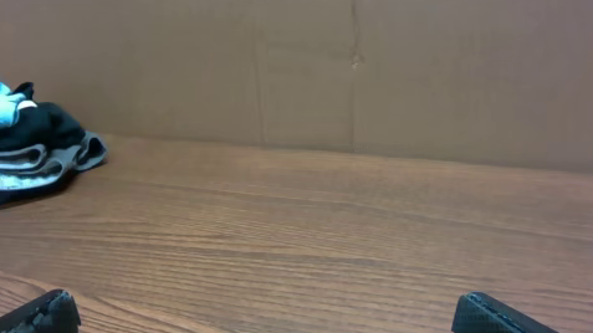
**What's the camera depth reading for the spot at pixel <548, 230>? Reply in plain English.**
Roughly 452 mm from the viewpoint.

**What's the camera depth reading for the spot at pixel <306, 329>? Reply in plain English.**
Roughly 327 mm from the viewpoint.

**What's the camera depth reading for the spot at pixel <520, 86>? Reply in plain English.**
Roughly 557 mm from the viewpoint.

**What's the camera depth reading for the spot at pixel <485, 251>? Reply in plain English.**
Roughly 418 mm from the viewpoint.

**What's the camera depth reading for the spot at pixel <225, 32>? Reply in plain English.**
Roughly 611 mm from the viewpoint.

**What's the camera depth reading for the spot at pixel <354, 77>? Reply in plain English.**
Roughly 601 mm from the viewpoint.

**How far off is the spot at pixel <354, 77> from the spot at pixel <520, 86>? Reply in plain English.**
217 mm

